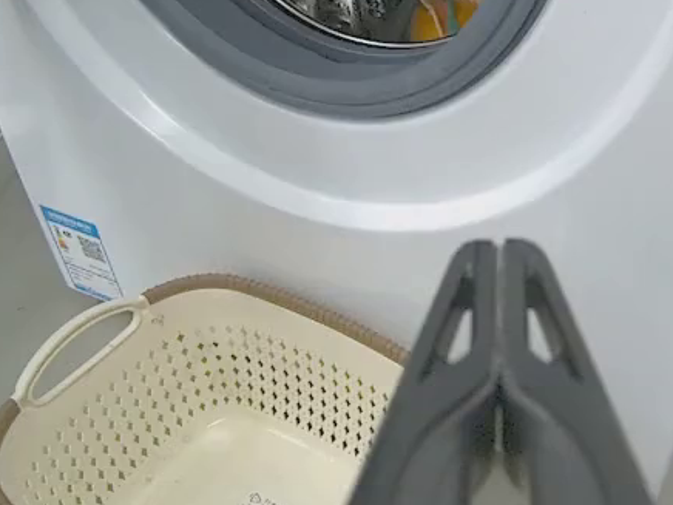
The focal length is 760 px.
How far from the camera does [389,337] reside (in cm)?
61.0

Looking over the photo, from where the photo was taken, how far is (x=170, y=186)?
641 millimetres

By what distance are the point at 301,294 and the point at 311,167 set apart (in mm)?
123

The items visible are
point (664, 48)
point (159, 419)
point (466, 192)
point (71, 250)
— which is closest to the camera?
point (664, 48)

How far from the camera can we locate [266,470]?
689 mm

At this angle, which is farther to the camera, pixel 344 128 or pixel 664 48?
pixel 344 128

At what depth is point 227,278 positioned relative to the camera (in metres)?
0.649

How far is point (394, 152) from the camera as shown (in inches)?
20.34

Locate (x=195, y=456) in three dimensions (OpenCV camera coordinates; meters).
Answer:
(-0.121, 0.178, 0.707)

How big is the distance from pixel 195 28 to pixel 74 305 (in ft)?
1.401

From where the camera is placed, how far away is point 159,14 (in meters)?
0.553

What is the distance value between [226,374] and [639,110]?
17.84 inches

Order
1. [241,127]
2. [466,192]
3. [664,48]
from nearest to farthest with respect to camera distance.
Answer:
1. [664,48]
2. [466,192]
3. [241,127]

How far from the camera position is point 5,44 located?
0.636 m

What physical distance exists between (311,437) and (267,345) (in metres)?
0.096

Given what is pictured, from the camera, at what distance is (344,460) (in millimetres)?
675

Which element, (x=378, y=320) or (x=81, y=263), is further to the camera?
(x=81, y=263)

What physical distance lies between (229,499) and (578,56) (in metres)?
0.468

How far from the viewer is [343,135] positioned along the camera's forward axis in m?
0.531

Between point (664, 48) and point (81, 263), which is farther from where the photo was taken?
point (81, 263)

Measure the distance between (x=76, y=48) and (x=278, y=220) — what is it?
0.197m

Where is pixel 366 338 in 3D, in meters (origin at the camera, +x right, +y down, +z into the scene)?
(0.024, 0.066, 0.596)

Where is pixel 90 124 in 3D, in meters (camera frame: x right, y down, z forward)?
(-0.193, -0.103, 0.644)
